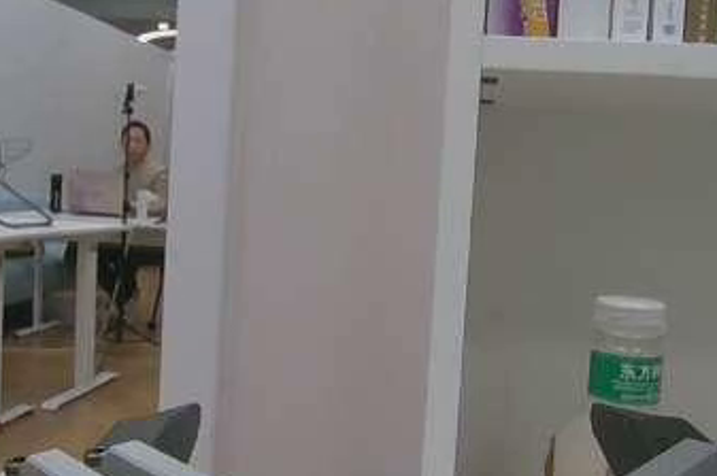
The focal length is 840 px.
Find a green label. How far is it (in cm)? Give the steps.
Location: (618, 377)
Opposite edges: (590, 376), (660, 383)
Size in the image = √((660 − 590)² + (383 − 376)²) = 70 px
Real size ≈ 3.9 cm
Depth = focal length × real size ÷ size in the image = 840 × 3.9 ÷ 70 = 46.8 cm
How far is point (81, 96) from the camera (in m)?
6.328
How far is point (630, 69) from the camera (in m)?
0.441
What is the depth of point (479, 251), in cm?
69.5
